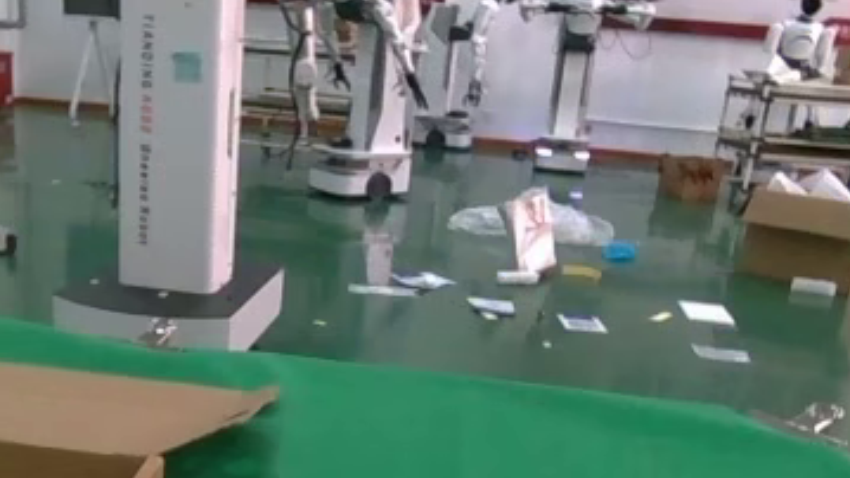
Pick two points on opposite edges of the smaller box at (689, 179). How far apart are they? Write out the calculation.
True span ≈ 40.6 cm
Endpoints: (659, 179), (723, 179)
Apparent span = 723 − 659 = 64 px
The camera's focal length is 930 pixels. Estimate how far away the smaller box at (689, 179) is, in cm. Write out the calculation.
Depth = focal length × true span / apparent span = 930 × 40.6 / 64 = 590.0 cm
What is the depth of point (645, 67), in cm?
640.2
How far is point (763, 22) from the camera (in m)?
6.21
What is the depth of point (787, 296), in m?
4.16
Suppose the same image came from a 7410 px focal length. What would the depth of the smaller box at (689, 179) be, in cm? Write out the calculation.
Depth = focal length × true span / apparent span = 7410 × 40.6 / 64 = 4700.7 cm
